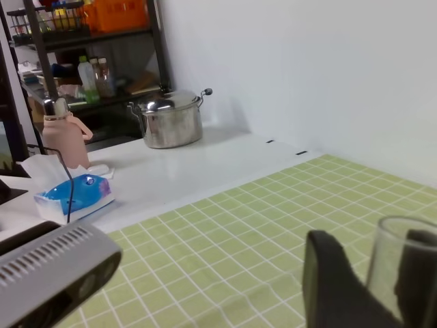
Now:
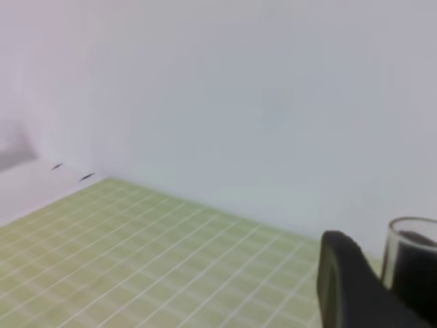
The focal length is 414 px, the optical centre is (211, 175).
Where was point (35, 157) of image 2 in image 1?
[249, 132]
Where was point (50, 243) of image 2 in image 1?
[282, 210]
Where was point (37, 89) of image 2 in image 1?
[262, 65]
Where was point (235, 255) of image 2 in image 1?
out of view
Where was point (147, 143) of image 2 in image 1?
[382, 118]
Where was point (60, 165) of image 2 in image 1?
[272, 140]
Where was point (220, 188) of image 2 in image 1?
out of view
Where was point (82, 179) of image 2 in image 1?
[299, 154]
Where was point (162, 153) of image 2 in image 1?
[402, 130]
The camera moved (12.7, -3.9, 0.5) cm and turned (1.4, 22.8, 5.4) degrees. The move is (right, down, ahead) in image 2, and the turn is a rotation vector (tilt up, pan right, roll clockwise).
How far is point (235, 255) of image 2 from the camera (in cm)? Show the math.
In image 1: out of view, so can't triangulate
Depth by eye ≈ 70.8 cm
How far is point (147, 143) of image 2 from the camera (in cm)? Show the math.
In image 1: (382, 118)
Lens distortion: small
With the camera's turn undone = (382, 118) rotated by (-1.4, -22.8, -5.4) degrees = (203, 125)
Parallax in x = 203 − 147 = 56 px
Pixels from centre = 203 − 211 = -8 px
Depth = (focal length × move right − pixels from centre × move ahead) ÷ parallax = (414 × 12.7 − (-8) × 0.5) ÷ 56 = (5257.8 − (-4)) ÷ 56 = 5261.8 ÷ 56 = 94.0 cm
